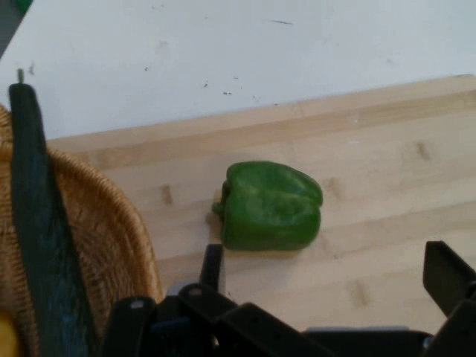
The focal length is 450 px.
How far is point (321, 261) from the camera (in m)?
0.386
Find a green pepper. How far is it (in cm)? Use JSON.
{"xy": [268, 211], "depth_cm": 33.6}
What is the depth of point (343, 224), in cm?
40.1
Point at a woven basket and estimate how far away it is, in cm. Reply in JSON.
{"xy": [109, 232], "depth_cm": 36.6}
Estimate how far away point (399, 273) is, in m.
0.385
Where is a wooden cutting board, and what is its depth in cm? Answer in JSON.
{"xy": [389, 152], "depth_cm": 43.7}
